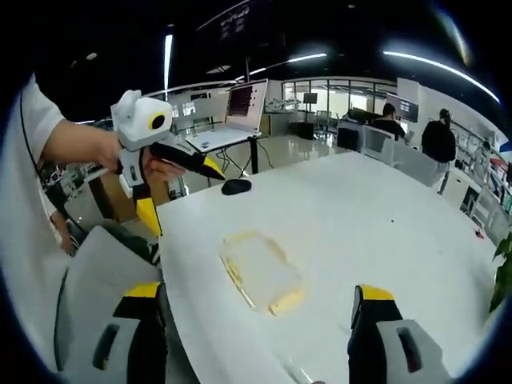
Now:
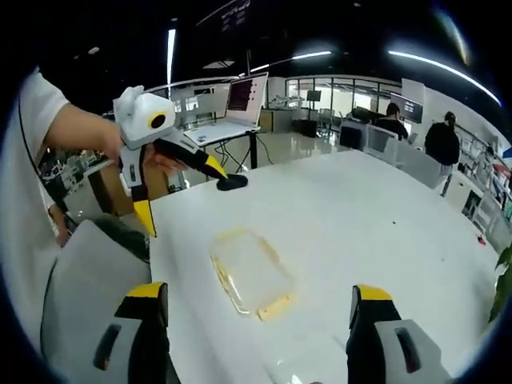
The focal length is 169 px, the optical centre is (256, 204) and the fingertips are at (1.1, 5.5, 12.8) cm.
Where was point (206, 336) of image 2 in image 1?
[221, 331]
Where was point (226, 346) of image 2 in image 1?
[241, 340]
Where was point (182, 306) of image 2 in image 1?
[194, 303]
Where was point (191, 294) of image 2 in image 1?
[203, 293]
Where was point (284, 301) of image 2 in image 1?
[293, 296]
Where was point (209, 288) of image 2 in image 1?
[221, 286]
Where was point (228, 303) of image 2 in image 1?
[241, 300]
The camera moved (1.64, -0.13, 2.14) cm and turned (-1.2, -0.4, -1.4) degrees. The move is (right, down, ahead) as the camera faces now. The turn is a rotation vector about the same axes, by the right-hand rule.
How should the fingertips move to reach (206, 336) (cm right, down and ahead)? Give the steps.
Match in image 1: (221, 331)
Lens distortion: too large to triangulate
Estimated depth ~ 18.5 cm
Right of the camera ~ -7.4 cm
Down from the camera ~ 19.6 cm
Offset = (right, down, depth) - fingertips = (-7.4, 19.6, 18.5) - (1.1, 5.5, 12.8) = (-8.5, 14.1, 5.7) cm
Between the fingers? no
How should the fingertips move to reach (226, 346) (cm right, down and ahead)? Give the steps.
Match in image 1: (241, 340)
Lens distortion: too large to triangulate
Estimated depth ~ 17.3 cm
Right of the camera ~ -4.3 cm
Down from the camera ~ 20.2 cm
Offset = (right, down, depth) - fingertips = (-4.3, 20.2, 17.3) - (1.1, 5.5, 12.8) = (-5.4, 14.7, 4.5) cm
Between the fingers? no
